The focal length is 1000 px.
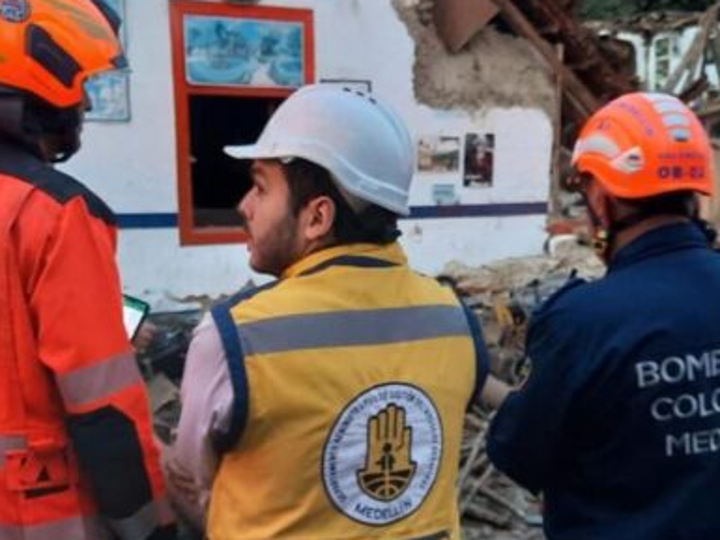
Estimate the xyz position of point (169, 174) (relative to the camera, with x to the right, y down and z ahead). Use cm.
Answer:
(-148, -74, 780)

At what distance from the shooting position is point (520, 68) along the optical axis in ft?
30.7

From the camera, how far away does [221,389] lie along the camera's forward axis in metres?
1.67

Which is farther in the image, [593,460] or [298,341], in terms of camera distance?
[593,460]

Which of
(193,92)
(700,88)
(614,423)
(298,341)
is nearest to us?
(298,341)

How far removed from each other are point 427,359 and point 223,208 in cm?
803

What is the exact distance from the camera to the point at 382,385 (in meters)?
1.74

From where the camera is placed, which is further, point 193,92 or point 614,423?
point 193,92

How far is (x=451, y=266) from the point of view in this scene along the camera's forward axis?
29.9 ft

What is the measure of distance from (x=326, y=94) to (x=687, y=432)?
103cm

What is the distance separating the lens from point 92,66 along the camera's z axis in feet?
6.75

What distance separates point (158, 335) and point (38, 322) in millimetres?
5534

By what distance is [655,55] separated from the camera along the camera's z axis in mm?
16457

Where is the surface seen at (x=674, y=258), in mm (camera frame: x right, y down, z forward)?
(691, -23, 2214)

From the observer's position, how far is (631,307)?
210cm

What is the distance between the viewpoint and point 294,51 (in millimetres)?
8225

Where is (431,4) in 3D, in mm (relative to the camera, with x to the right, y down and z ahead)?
(617, -2307, 8823)

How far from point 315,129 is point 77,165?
236 inches

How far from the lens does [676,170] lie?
2.29m

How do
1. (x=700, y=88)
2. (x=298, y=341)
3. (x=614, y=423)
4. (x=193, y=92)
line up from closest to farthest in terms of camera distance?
(x=298, y=341)
(x=614, y=423)
(x=193, y=92)
(x=700, y=88)

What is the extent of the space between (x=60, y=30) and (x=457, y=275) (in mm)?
7105

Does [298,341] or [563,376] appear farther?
[563,376]

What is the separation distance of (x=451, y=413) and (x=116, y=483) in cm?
64
